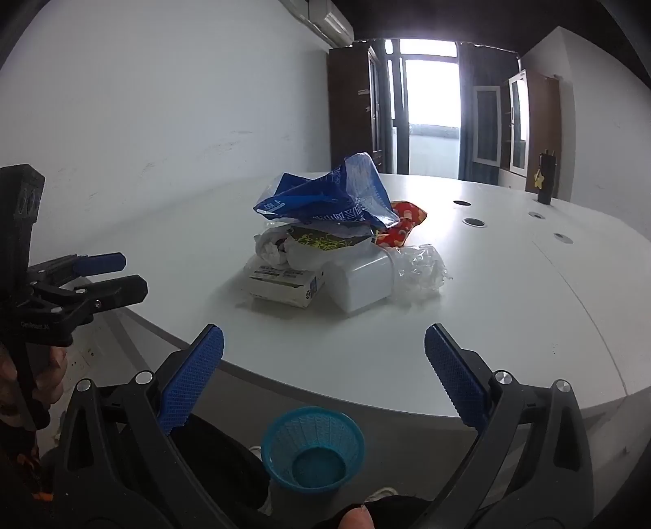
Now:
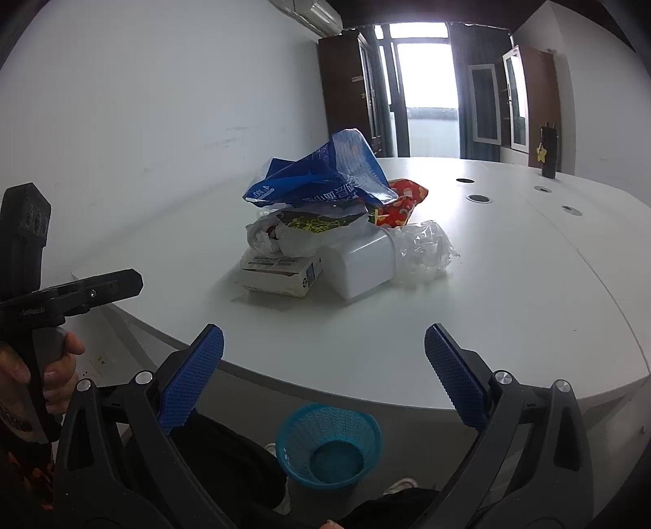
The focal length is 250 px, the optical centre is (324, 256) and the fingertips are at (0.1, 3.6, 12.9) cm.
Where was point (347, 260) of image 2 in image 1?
[350, 277]
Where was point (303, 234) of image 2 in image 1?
[311, 250]
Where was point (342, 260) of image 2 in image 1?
[346, 276]
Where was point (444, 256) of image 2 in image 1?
[438, 278]
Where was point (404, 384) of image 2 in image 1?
[397, 391]
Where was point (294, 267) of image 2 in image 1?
[299, 279]
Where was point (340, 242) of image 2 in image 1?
[344, 260]
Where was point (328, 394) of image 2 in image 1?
[325, 397]
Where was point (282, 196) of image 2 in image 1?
[291, 211]
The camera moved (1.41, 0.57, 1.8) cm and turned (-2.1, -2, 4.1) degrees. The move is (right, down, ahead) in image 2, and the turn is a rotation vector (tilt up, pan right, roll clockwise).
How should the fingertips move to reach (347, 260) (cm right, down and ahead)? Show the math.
Match in image 1: (350, 277)
Lens distortion: too large to triangulate
Depth ≈ 22.3 cm
Right of the camera = (x − centre x) × depth ÷ focal length = (347 − 324) × 22.3 ÷ 250 = 2.1 cm
Down from the camera = (y − centre y) × depth ÷ focal length = (260 − 256) × 22.3 ÷ 250 = 0.4 cm
From the fingertips = (right, down, depth) − fingertips = (2.1, 0.4, 22.3) − (0.1, 3.6, 12.9) = (2.0, -3.2, 9.4) cm
Between the fingers? no
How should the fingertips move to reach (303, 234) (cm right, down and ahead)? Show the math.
Match in image 1: (311, 250)
Lens distortion: small
Corrected for the turn = (311, 250) rotated by (2.1, 2, -4.1) degrees = (319, 241)
Shift in x = 319 − 303 = 16 px
Pixels from centre = 319 − 324 = -5 px
Depth = (focal length × move right − pixels from centre × move ahead) ÷ shift = (250 × 1.41 − (-5) × 1.8) ÷ 16 = (352.5 − (-9)) ÷ 16 = 361.5 ÷ 16 = 22.6 cm
Right of the camera = (x − centre x) × depth ÷ focal length = (303 − 324) × 22.6 ÷ 250 = -1.9 cm
Down from the camera = (y − centre y) × depth ÷ focal length = (234 − 256) × 22.6 ÷ 250 = -2.0 cm
From the fingertips = (right, down, depth) − fingertips = (-1.9, -2.0, 22.6) − (0.1, 3.6, 12.9) = (-2.0, -5.6, 9.7) cm
Between the fingers? no
